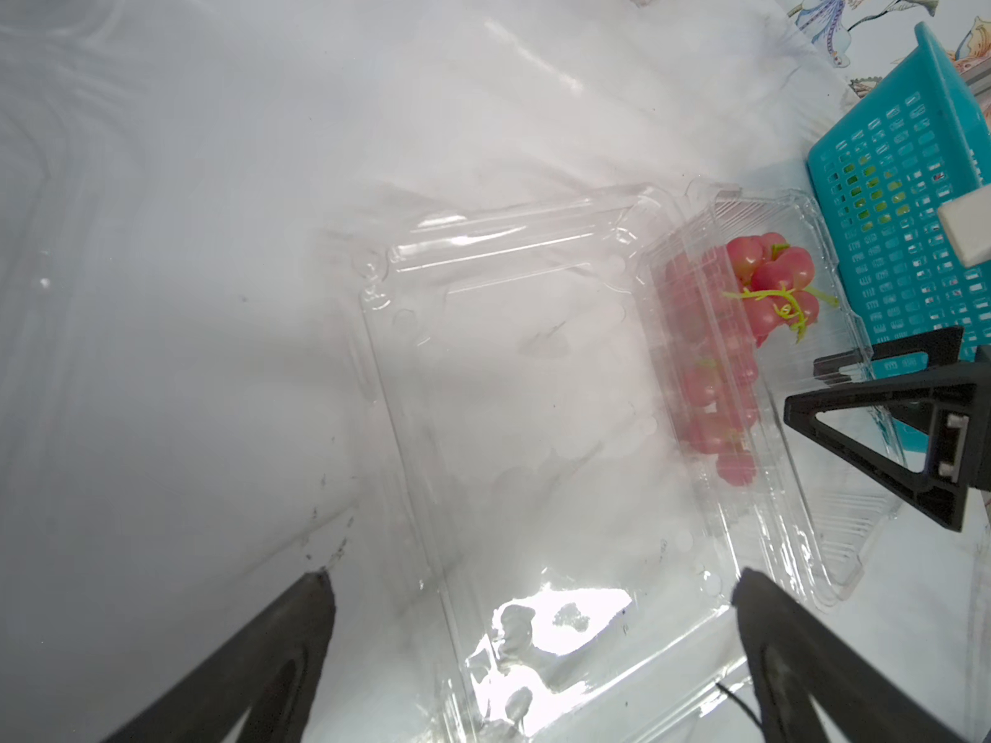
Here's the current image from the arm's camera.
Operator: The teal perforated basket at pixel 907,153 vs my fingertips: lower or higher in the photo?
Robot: In the photo, the teal perforated basket at pixel 907,153 appears higher than the fingertips.
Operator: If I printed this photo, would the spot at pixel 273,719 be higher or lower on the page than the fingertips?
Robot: In the photo, the spot at pixel 273,719 appears lower than the fingertips.
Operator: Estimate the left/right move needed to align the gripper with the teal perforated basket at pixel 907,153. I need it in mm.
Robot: I'd say 297 mm right.
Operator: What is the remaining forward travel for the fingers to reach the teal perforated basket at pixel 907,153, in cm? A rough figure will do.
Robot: Still 31 cm.
